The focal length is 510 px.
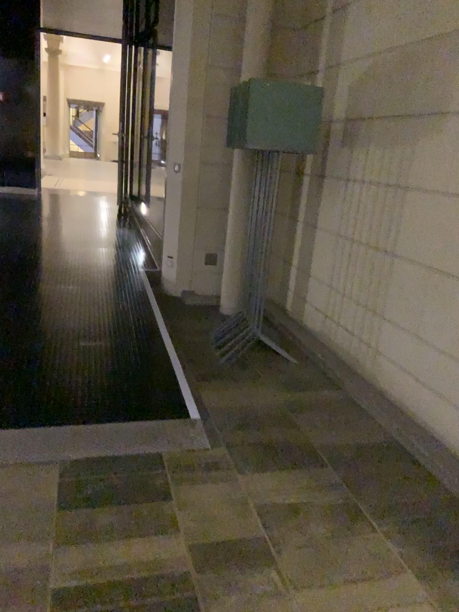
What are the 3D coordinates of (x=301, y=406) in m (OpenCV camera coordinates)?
(0.42, 0.62, 2.95)

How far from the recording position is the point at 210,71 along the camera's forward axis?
4.42m

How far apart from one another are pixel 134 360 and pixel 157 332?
0.54 metres

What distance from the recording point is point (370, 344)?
132 inches

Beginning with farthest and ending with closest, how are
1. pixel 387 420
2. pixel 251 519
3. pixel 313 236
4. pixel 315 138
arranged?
1. pixel 313 236
2. pixel 315 138
3. pixel 387 420
4. pixel 251 519

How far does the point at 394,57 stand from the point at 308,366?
2040 millimetres

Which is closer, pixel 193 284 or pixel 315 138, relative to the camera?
pixel 315 138

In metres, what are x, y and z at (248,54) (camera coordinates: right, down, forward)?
(0.18, -2.14, 4.45)

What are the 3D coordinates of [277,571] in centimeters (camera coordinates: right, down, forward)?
(17, 94, 175)

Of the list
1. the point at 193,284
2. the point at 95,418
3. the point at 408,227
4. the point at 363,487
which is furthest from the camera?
the point at 193,284

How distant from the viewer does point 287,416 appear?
2824mm

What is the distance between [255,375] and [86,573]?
1828mm

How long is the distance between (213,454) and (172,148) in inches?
125

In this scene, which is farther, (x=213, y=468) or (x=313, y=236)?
(x=313, y=236)

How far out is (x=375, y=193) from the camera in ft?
10.8

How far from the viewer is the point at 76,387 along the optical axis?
2801 mm

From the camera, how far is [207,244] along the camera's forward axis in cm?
493

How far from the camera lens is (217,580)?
168 centimetres

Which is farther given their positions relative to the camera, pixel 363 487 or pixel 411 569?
pixel 363 487

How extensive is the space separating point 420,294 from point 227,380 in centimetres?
126

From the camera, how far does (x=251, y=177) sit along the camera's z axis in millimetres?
4133

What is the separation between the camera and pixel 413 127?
2891mm

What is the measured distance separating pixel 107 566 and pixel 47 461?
0.67 metres
